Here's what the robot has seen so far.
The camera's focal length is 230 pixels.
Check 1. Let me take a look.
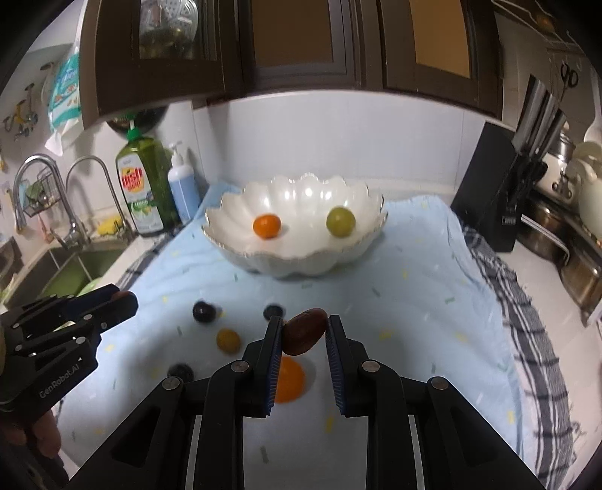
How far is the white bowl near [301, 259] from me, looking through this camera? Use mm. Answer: Approximately 250 millimetres.
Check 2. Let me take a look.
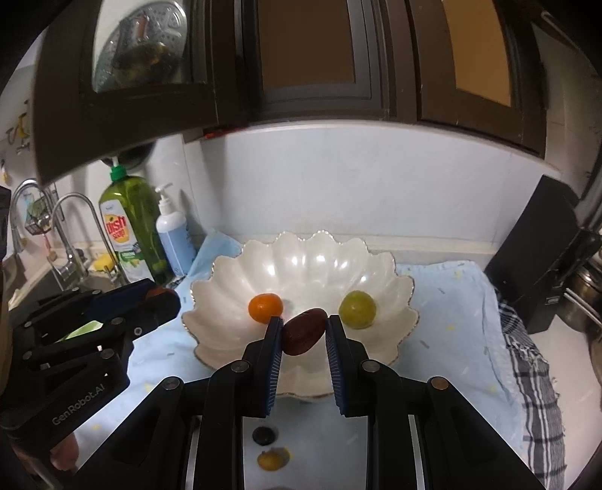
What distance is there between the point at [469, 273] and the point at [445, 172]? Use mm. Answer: Approximately 174 millimetres.
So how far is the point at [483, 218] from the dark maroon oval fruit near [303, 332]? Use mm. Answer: ~419 millimetres
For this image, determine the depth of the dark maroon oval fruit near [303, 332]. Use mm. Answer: Estimated at 116 millimetres.
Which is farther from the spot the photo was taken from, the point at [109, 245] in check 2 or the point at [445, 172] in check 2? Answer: That would be the point at [109, 245] in check 2.
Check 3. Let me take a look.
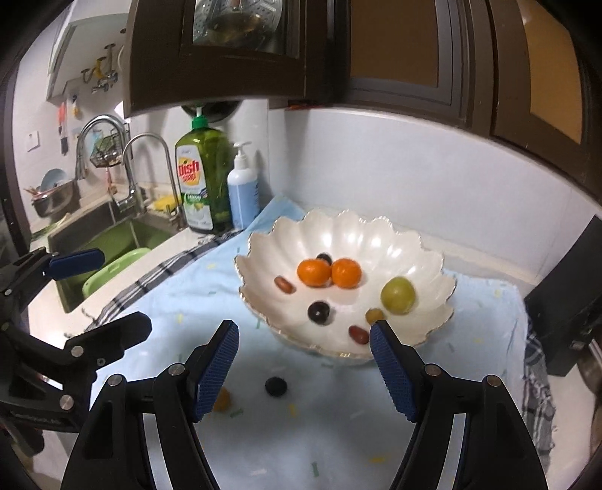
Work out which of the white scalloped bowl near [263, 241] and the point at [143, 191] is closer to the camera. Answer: Should be the white scalloped bowl near [263, 241].
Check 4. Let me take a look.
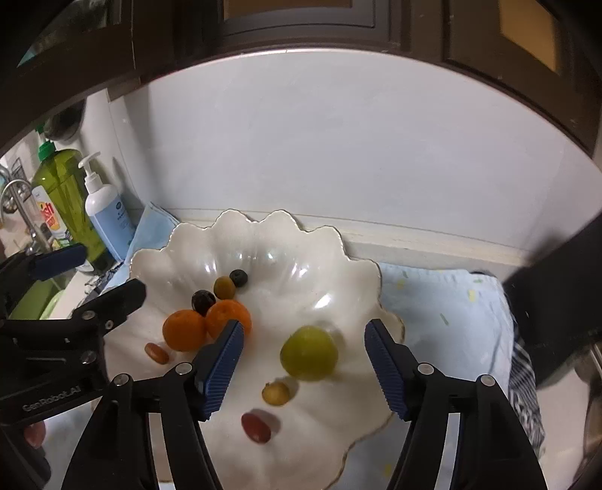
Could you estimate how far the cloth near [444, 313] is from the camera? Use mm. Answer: 226 millimetres from the camera.
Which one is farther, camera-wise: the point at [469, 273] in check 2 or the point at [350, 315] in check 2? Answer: Probably the point at [469, 273] in check 2.
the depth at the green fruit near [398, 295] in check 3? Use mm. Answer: 271 millimetres or so.
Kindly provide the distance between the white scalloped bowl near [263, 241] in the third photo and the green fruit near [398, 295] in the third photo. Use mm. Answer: Straight line: 206 millimetres.
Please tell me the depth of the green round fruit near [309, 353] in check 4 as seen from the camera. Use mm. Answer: Its depth is about 168 millimetres.
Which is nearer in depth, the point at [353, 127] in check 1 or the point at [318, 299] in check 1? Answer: The point at [318, 299] in check 1 is nearer the lens.
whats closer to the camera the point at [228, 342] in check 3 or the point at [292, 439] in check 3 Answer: The point at [228, 342] in check 3 is nearer.
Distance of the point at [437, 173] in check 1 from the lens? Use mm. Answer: Depth: 446 millimetres.
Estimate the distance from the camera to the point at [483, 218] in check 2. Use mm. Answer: Depth: 337 millimetres.
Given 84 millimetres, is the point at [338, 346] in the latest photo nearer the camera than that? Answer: No.
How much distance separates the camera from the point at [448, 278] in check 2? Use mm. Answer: It's 340 millimetres away.
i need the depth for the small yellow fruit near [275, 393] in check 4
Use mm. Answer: 166 millimetres from the camera.
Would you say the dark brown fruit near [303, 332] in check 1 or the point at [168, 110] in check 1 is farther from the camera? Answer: My answer is the point at [168, 110] in check 1.
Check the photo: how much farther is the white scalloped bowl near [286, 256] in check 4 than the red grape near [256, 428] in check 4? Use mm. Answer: 111 millimetres behind.
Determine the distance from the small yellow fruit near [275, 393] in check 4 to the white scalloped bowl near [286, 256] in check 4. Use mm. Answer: Somewhere around 145 millimetres.
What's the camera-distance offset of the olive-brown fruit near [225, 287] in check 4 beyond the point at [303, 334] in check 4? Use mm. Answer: About 67 millimetres further away.
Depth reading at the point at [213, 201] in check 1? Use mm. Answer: It's roughly 480 millimetres from the lens.
